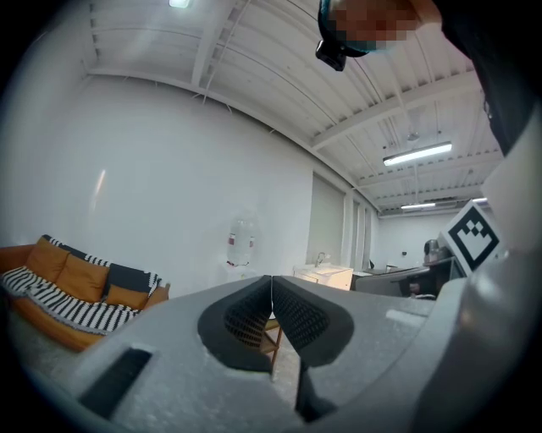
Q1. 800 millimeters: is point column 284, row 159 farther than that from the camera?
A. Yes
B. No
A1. A. Yes

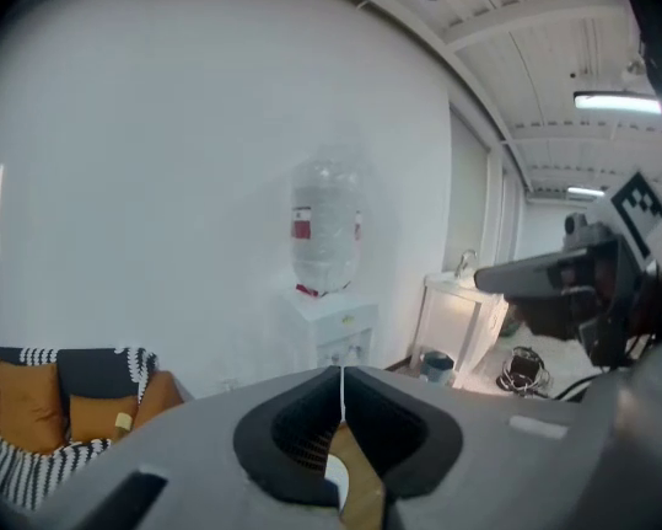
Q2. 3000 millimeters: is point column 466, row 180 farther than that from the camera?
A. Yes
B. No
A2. B. No

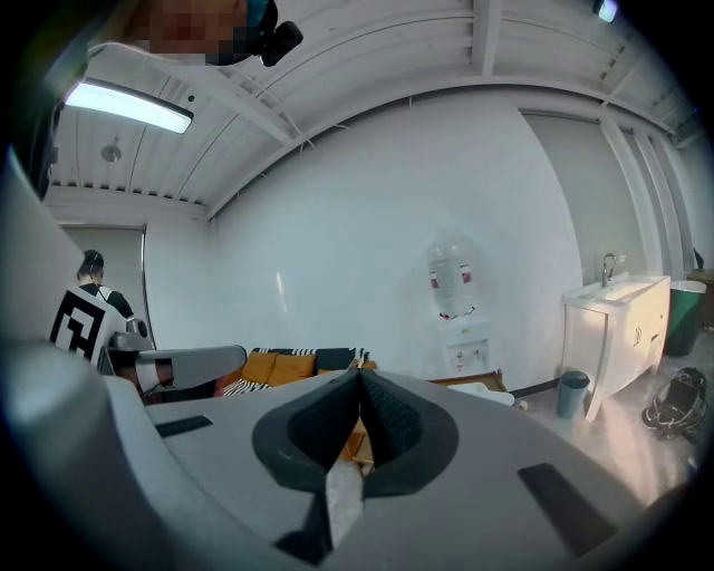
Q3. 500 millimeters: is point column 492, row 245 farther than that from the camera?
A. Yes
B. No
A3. A. Yes

